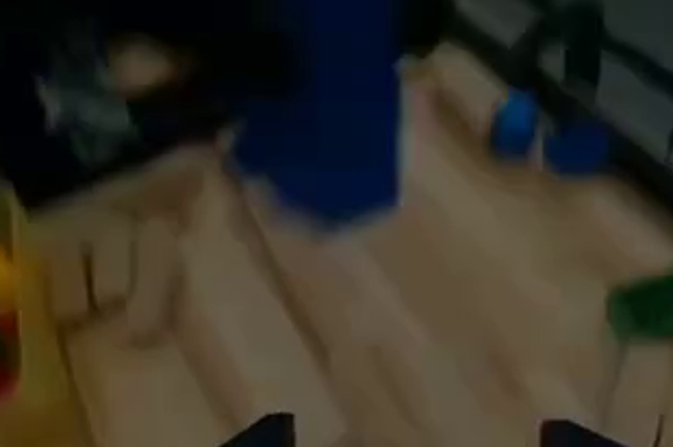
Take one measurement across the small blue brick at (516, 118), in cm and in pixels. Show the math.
Real span ~ 4.5 cm
Edges: (507, 156), (522, 93)
Span in pixels = sqrt((522 - 507)**2 + (156 - 93)**2) = 65 px
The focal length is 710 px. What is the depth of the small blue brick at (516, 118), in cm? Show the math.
Distance from the camera = focal length * real span / span in pixels = 710 * 4.5 / 65 = 49.2 cm
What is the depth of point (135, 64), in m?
0.656
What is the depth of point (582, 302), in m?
0.428
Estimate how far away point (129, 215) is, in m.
0.530
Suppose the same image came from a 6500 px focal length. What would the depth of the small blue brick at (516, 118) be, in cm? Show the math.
Distance from the camera = focal length * real span / span in pixels = 6500 * 4.5 / 65 = 450.0 cm
